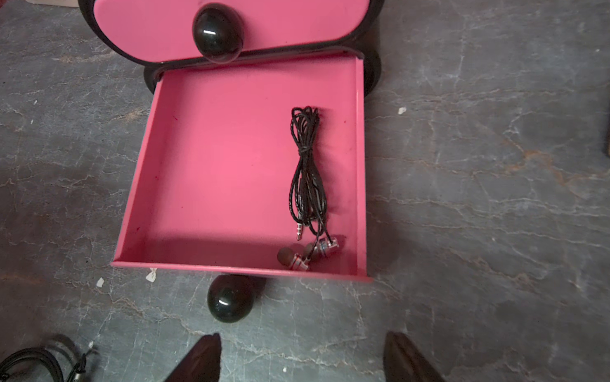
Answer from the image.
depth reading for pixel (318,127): 21.3 centimetres.
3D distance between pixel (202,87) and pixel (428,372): 26.1 centimetres.
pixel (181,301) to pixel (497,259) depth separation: 2.9 centimetres.
